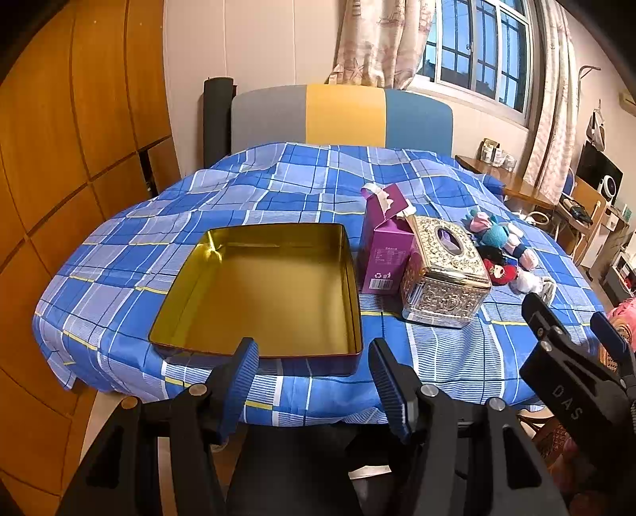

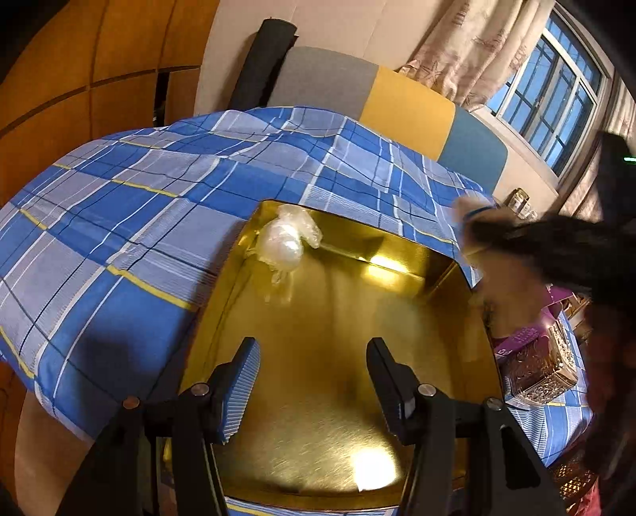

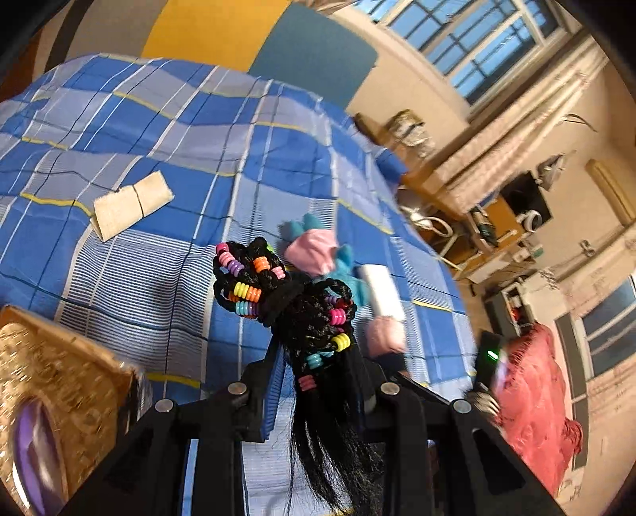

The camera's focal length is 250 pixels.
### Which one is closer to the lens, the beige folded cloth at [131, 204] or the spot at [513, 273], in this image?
That's the beige folded cloth at [131, 204].

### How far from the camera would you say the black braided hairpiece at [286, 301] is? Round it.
Approximately 0.11 meters.

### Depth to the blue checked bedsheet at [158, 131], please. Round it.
Approximately 0.33 meters.

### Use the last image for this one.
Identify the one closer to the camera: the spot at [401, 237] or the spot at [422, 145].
the spot at [401, 237]

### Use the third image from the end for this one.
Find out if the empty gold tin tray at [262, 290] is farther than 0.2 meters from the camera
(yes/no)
Yes.

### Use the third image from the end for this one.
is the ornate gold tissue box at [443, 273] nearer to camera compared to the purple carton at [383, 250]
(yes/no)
Yes.

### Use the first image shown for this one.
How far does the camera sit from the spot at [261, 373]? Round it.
Its depth is about 0.29 meters.

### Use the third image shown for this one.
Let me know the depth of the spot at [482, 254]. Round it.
I'd say 1.67 meters.

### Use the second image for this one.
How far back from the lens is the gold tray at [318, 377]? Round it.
Somewhere near 0.20 meters.

